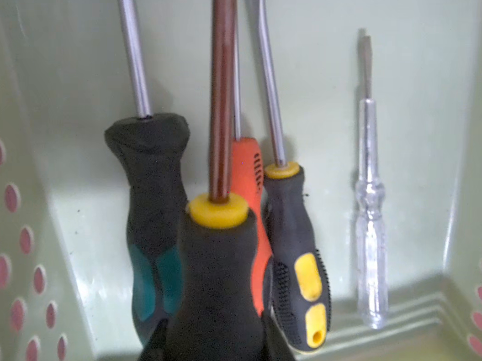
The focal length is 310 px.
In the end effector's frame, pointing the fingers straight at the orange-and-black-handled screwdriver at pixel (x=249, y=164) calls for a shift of 12 millimetres right and 27 millimetres up.
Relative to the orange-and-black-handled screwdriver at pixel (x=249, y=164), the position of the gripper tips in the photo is lower.
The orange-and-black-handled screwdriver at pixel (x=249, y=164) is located 54 millimetres from the end effector's fingertips.
